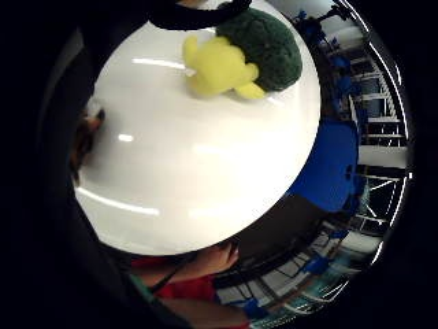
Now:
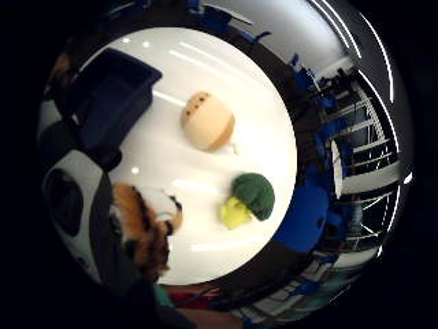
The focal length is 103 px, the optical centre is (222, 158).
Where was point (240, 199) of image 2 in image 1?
[234, 40]
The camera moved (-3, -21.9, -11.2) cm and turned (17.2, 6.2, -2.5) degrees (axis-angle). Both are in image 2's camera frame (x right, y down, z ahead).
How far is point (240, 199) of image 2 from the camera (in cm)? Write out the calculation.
Match in image 1: (234, 40)
Lens distortion: too large to triangulate
Depth ≈ 23.4 cm
